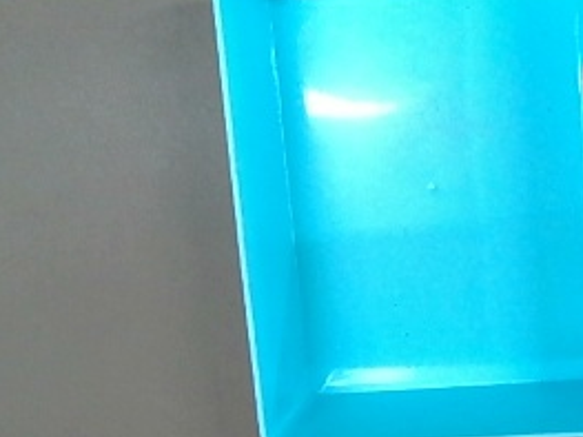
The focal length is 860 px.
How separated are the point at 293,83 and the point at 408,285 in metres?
0.170

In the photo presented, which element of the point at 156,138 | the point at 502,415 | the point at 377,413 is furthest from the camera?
the point at 156,138

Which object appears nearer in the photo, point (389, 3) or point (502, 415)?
point (502, 415)

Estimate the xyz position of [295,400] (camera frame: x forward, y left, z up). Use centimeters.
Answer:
(61.4, -0.4, -13.0)

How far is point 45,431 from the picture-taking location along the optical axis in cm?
70.9

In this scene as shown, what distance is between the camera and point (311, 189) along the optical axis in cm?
64.4

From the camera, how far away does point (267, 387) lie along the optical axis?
0.569 meters

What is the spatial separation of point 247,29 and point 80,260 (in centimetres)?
22.8

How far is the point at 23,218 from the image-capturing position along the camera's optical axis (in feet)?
2.284

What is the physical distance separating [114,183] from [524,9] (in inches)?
12.94

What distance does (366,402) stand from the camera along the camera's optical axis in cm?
62.4

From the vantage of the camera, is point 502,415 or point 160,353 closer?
point 502,415

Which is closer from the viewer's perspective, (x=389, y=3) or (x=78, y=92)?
(x=389, y=3)

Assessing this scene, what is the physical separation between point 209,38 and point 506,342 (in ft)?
1.023

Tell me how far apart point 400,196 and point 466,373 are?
142 millimetres

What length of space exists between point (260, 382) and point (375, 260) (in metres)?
0.135

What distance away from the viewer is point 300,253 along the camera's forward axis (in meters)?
0.649

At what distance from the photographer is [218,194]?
660mm

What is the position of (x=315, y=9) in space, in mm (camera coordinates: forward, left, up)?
(632, -19, 149)

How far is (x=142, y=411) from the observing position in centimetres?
68.9

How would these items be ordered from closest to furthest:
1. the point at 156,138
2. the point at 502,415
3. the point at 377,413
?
the point at 502,415, the point at 377,413, the point at 156,138

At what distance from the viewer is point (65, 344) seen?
2.291ft

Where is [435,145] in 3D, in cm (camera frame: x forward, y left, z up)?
(62.1, -10.5, 5.3)
